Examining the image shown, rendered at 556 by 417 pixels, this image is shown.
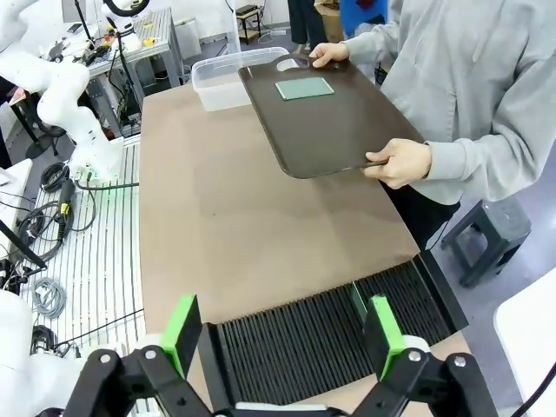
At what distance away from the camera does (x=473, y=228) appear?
5.339 ft

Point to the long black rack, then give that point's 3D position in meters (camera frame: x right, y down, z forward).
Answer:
[296,347], at (0.034, 0.233, 0.517)

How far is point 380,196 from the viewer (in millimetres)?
716

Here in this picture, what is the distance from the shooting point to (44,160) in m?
2.251

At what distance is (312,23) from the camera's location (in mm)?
2552

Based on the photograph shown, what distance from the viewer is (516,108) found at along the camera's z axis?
0.404 m

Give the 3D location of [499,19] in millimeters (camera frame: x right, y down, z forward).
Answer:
(364, -321, 338)

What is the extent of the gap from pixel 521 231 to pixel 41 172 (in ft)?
11.232

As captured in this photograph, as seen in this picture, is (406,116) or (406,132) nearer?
(406,132)

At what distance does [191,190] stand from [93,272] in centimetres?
39.5

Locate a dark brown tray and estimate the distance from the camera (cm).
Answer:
(347, 131), 57.3 cm

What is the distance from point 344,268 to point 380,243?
0.103 metres

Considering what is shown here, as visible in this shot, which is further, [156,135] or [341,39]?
[341,39]

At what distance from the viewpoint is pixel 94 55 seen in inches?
63.49

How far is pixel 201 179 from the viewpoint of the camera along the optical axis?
2.555 ft

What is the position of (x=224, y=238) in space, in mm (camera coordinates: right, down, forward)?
(-116, 50, 676)

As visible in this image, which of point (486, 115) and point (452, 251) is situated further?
point (452, 251)

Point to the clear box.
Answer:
(216, 75)

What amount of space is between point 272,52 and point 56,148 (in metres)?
2.439

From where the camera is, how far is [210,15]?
109.38 inches
